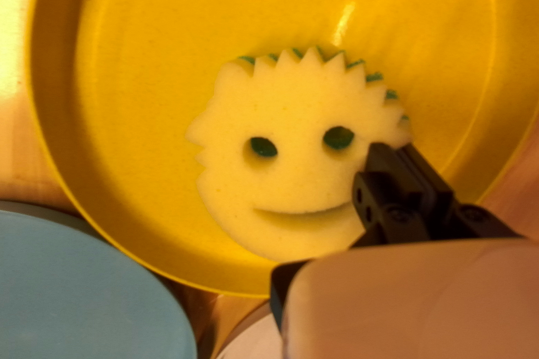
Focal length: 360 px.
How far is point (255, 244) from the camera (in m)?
0.174
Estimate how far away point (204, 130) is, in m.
0.159
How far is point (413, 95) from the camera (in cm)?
19.7
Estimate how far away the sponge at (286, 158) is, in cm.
16.1
